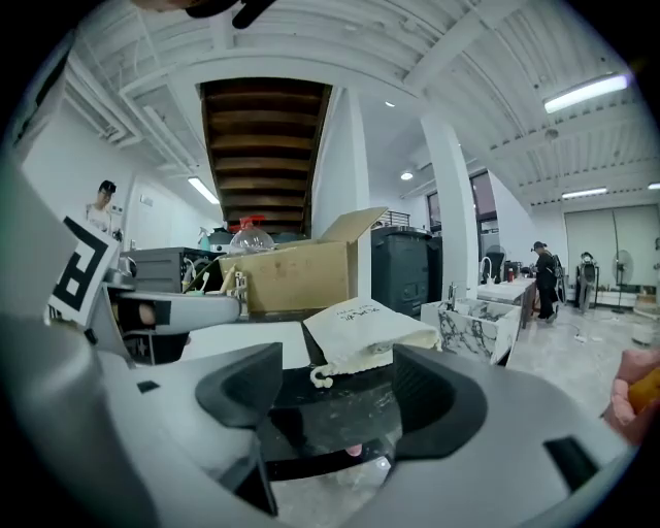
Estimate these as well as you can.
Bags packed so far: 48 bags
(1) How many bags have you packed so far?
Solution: I have packed 48 bags so far.
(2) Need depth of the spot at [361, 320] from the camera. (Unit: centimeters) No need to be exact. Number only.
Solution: 33
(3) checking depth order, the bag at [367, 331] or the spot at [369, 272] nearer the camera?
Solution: bag at [367, 331]
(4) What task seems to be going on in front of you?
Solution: Handling a cloth drawstring bag
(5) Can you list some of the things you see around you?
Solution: I can see a white drawstring bag, an open cardboard box, a dark bin, a marble-patterned box-like object, a staircase, a fan and some people.
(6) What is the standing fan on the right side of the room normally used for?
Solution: Moving air to cool people
